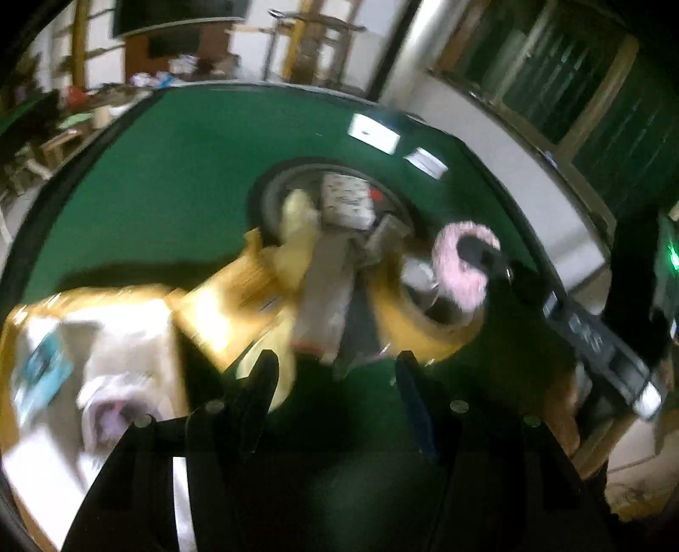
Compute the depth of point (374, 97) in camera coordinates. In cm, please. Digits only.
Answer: 163.7
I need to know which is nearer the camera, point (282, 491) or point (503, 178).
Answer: point (282, 491)
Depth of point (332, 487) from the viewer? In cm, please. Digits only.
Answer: 14.0
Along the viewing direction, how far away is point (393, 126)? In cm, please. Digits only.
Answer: 37.8
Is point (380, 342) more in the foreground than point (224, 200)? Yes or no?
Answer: Yes
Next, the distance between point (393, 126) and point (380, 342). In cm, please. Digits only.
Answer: 36.7
